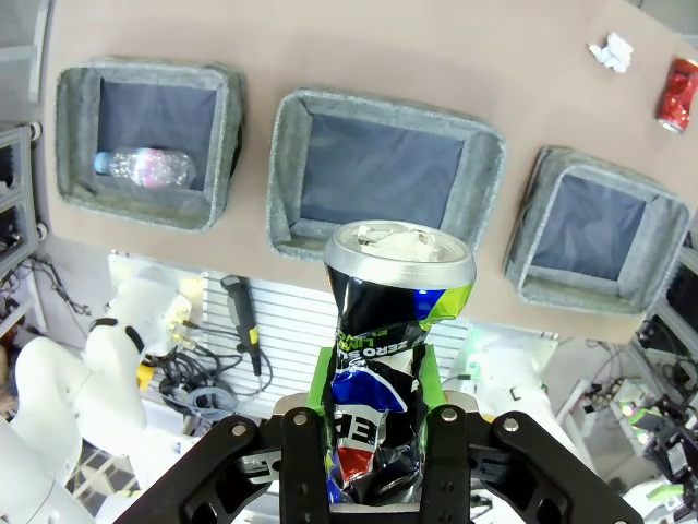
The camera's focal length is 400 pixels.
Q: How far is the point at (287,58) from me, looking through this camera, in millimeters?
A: 477 mm.
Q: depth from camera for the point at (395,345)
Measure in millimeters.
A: 125 mm.
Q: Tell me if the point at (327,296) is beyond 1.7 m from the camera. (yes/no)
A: No.
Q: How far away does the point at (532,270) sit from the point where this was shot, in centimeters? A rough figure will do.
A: 61 cm.
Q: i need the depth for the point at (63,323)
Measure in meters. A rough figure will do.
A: 1.84 m.
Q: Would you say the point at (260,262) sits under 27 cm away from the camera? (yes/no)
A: No.
